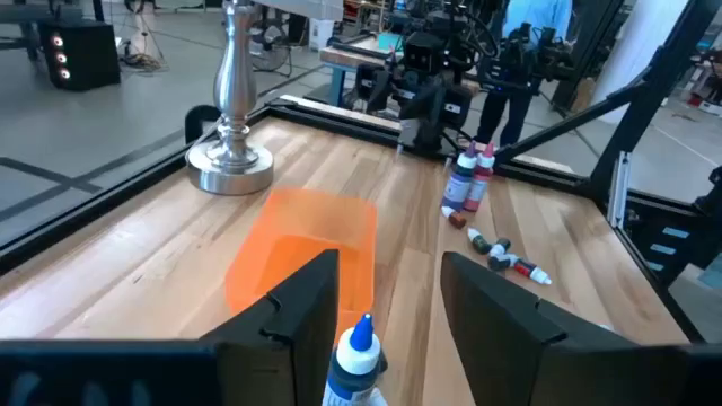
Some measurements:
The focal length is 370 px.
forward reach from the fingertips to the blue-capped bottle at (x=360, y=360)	9.5 cm
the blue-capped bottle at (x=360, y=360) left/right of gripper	left
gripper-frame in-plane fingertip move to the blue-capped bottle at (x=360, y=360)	1.3 cm to the left / 12.2 cm down
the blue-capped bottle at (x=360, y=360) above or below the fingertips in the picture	below
